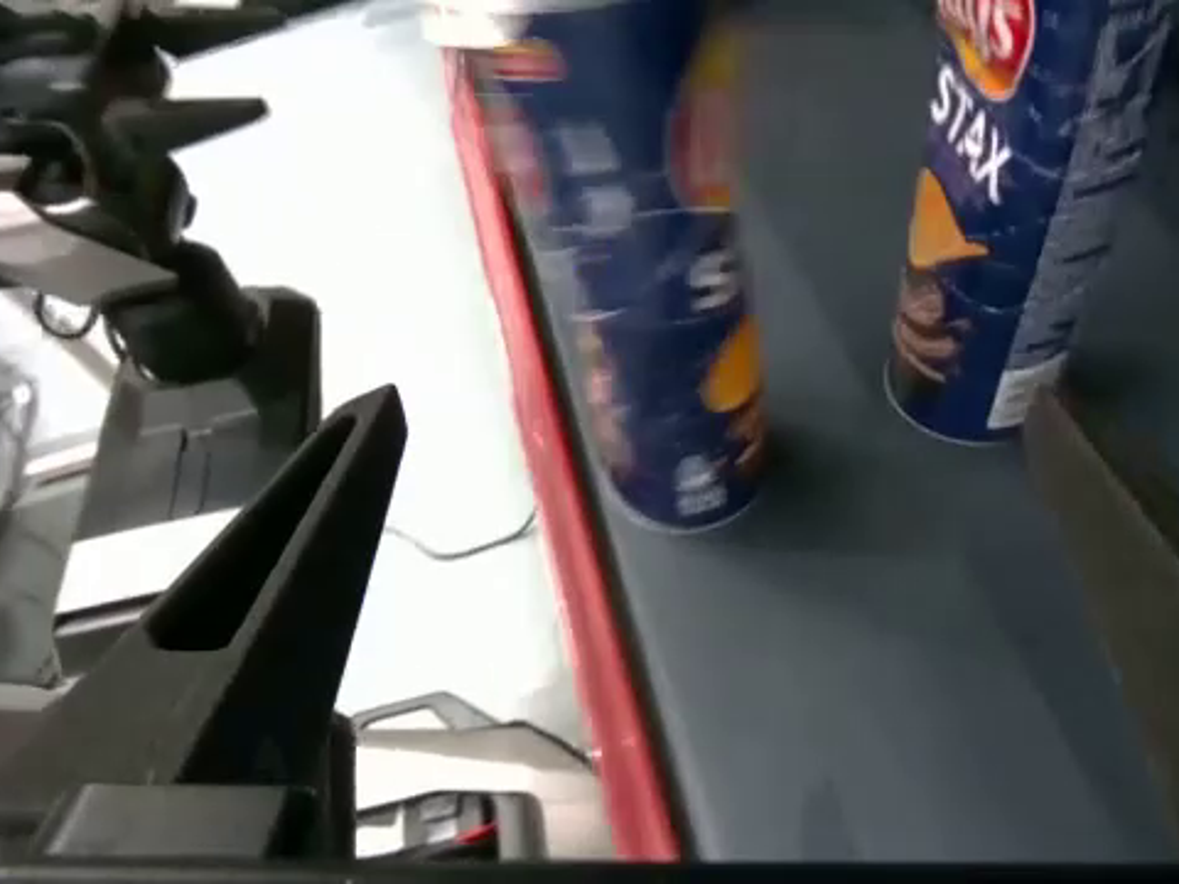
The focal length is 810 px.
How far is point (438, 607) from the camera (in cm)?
136.0
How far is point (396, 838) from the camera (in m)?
0.951
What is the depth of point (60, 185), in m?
0.441
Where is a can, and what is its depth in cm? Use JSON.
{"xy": [1047, 62], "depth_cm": 19.4}
